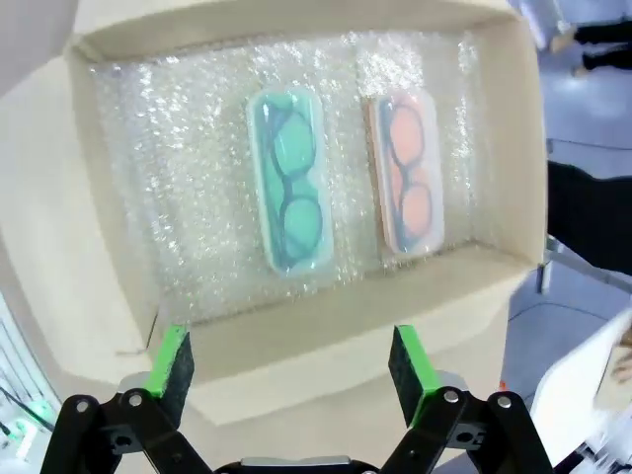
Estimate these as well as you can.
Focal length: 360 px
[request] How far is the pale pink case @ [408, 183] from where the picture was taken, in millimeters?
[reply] 323
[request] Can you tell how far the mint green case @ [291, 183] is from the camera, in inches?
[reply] 11.5
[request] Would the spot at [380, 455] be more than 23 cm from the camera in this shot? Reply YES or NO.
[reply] YES
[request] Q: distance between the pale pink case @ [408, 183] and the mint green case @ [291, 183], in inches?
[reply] 4.3
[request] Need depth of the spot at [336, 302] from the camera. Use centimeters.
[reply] 32.9
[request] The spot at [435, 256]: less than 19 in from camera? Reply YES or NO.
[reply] YES
